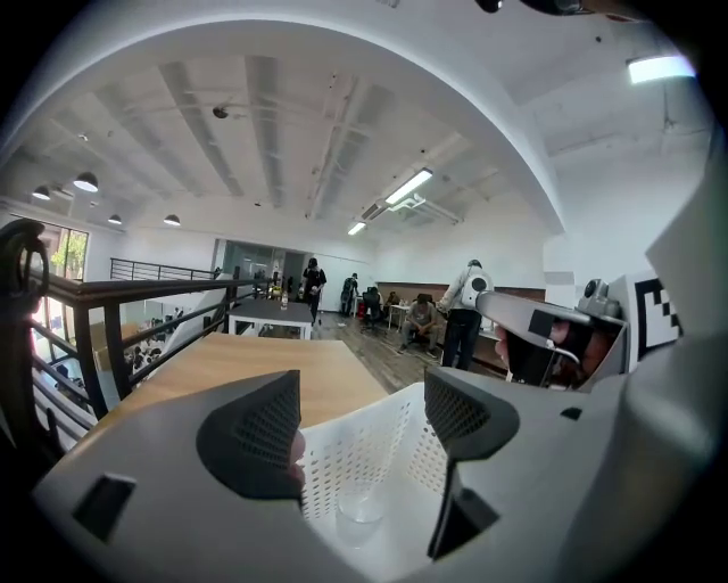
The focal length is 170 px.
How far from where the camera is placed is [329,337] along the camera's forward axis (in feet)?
11.50

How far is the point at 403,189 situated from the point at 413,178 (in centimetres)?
35.3

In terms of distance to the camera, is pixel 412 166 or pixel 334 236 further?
pixel 334 236

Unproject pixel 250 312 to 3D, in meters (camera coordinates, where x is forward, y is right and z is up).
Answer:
(1.553, -1.121, -0.253)

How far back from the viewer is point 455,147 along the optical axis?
1.85m

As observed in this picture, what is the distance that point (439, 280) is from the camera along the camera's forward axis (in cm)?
380.6

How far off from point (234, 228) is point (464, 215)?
22.300ft

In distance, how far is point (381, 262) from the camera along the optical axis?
21.232 ft

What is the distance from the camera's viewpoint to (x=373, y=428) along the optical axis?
20.3cm

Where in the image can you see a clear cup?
(362, 502)

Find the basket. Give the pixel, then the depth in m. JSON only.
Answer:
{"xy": [375, 438], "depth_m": 0.208}

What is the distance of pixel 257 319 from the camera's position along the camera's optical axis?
55.93 inches

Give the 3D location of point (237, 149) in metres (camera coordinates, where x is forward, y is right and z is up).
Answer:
(2.610, -2.695, 2.991)

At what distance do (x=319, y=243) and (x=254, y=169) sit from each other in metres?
3.23

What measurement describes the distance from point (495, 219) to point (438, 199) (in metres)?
1.31

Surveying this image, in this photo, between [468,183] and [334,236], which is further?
[334,236]

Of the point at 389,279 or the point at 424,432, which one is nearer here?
the point at 424,432

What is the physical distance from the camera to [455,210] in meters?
3.46

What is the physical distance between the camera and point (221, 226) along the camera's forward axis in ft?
15.53
